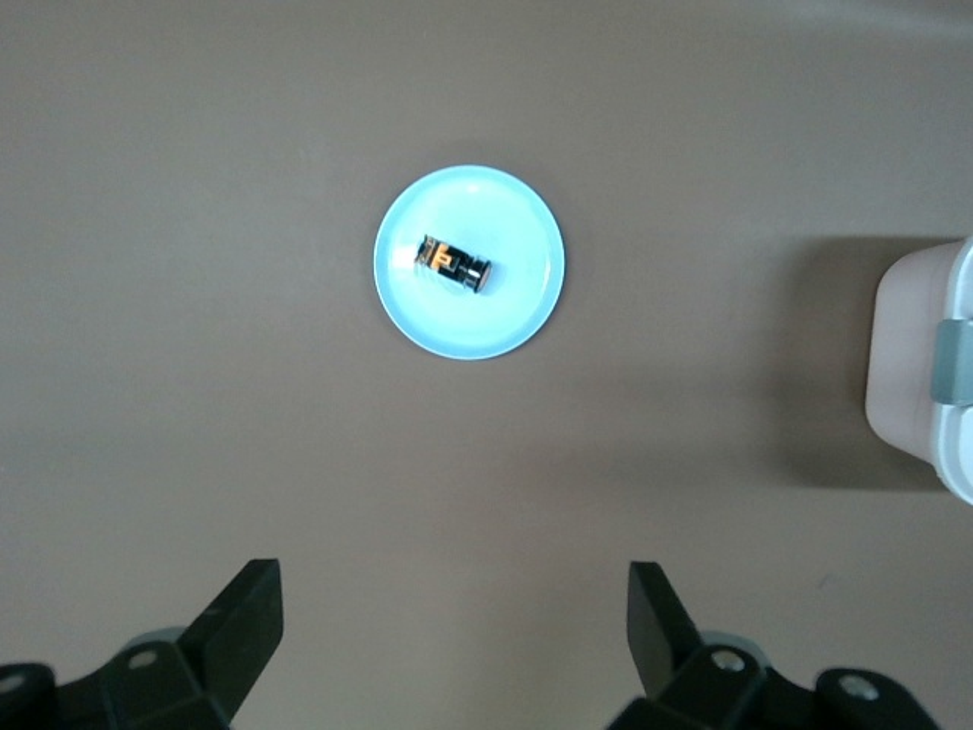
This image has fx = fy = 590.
the blue plate distance from lens - 57.9 centimeters.
the blue plate span across - 18.4 centimeters.
